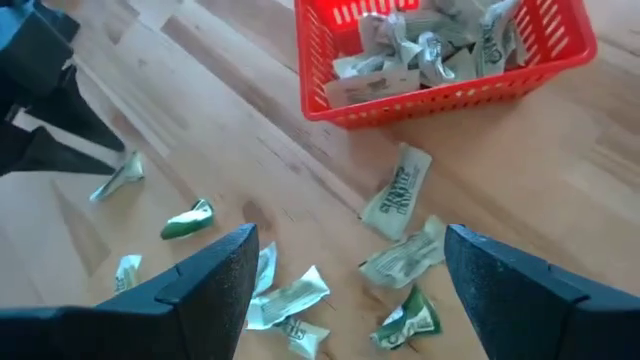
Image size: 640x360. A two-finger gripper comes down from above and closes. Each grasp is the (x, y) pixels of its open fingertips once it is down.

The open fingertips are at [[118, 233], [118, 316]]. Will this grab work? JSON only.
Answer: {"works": false, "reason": "slips"}

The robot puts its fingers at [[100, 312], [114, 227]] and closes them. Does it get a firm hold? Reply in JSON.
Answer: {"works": false, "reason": "misses"}

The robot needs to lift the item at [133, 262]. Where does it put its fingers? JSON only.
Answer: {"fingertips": [[137, 229], [138, 313]]}

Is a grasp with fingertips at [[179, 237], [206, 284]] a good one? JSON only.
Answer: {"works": false, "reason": "finger_hits_object"}

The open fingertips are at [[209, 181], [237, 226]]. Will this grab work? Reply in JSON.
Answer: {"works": false, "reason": "misses"}

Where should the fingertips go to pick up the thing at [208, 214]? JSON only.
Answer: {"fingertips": [[178, 208], [208, 247]]}

